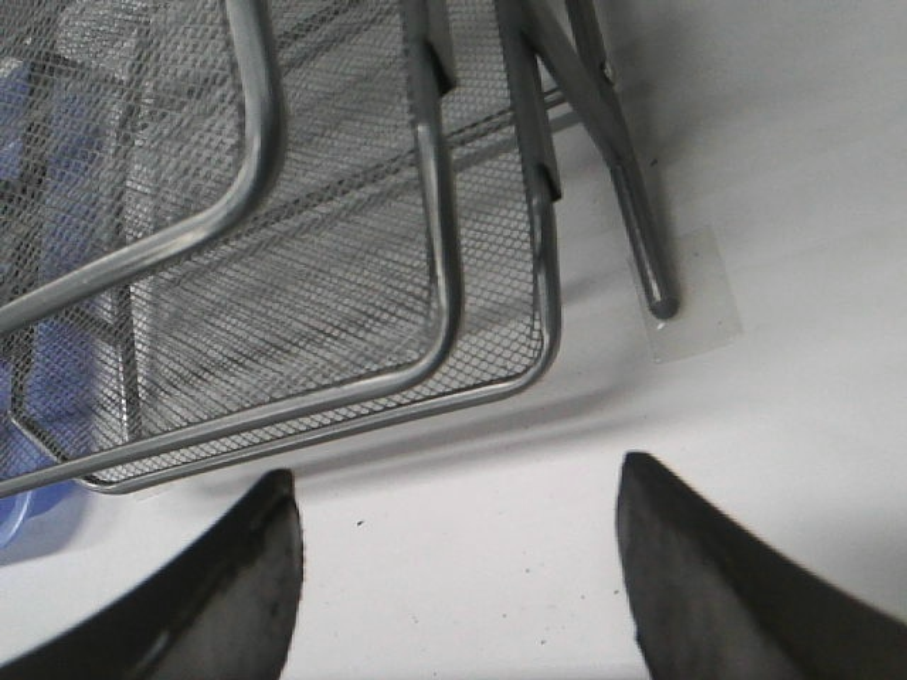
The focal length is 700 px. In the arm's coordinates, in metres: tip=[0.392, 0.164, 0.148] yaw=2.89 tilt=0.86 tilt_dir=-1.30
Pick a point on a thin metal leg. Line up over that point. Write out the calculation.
Thin metal leg: at (631, 213)
Going straight down, the gripper lands at: (682, 545)
Offset right in the image ≈ 0.002 m
Offset up in the image ≈ 0.113 m
Image right, in the arm's axes = (cos(yaw), sin(yaw)) = (cos(2.89), sin(2.89)) = (-0.969, 0.249)
Image up, in the arm's axes = (-sin(yaw), cos(yaw)) = (-0.249, -0.969)
Move = offset right · image right + offset up · image up = 0.002 · (-0.969, 0.249) + 0.113 · (-0.249, -0.969) = (-0.030, -0.109) m
Target = tip + move = (0.392, 0.164) + (-0.030, -0.109) = (0.362, 0.055) m
Distance to move = √((-0.030)² + (-0.109)²) = 0.113 m
Already lined up (within 0.02 m)? 0.113 ≥ 0.02, so no
